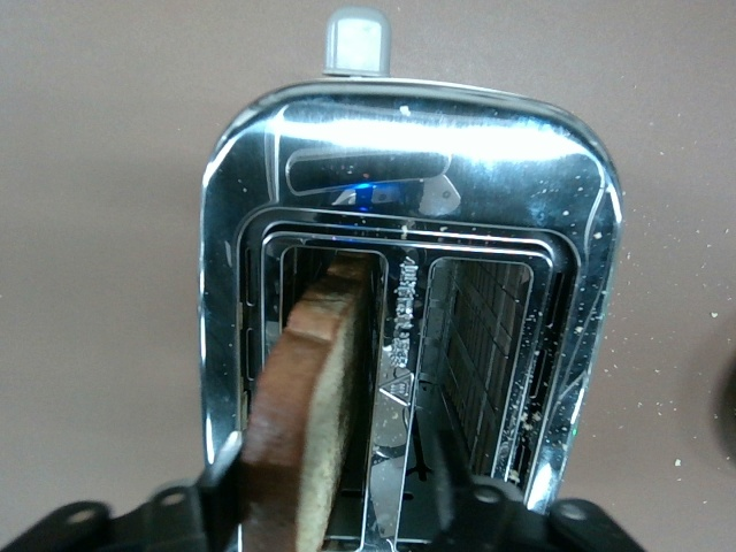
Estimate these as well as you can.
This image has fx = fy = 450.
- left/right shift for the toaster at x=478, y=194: 0.045 m right.
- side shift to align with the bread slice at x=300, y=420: 0.010 m left.
